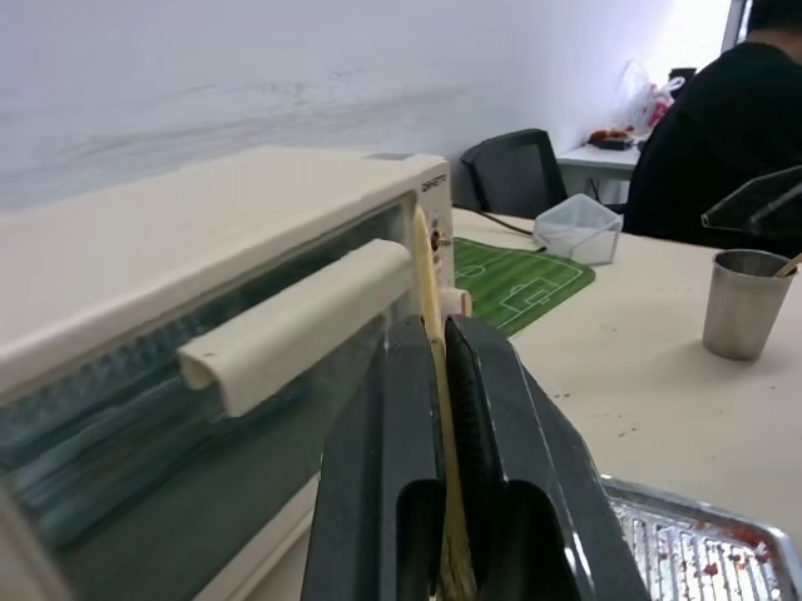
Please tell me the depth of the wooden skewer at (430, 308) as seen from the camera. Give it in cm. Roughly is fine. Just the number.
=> 10
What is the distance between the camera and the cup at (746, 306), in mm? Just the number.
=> 402
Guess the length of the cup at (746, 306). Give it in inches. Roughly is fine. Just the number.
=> 4
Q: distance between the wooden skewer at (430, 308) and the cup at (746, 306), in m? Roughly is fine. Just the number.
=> 0.41
